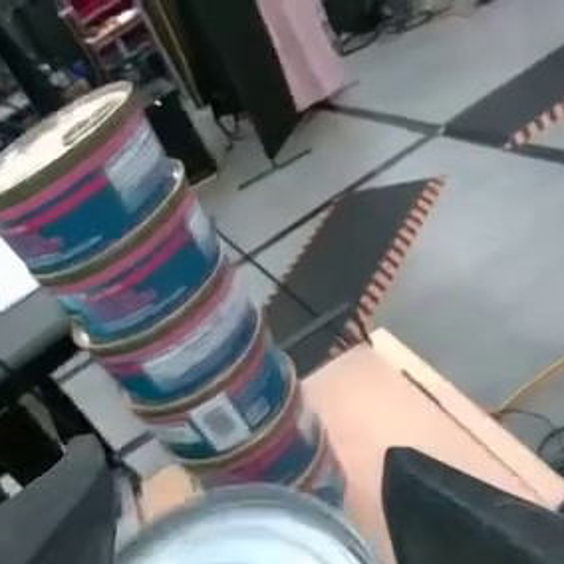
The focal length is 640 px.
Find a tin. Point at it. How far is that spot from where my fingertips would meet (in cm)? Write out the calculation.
Where the fingertips would meet: at (256, 470), depth: about 10.9 cm
Tin: at (72, 187), depth: about 25.0 cm
Forward = object depth - fingertip depth = 25.0 - 10.9 = 14.1 cm
Right of the fingertips: about -5.8 cm
Down from the fingertips: about -8.6 cm
Total distance = sqrt(forward^2 + right^2 + down^2) = sqrt(14.1^2 + (-5.8)^2 + (-8.6)^2) = 17.5 cm
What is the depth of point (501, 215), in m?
2.179
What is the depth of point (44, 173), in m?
0.247
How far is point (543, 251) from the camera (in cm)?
194.4
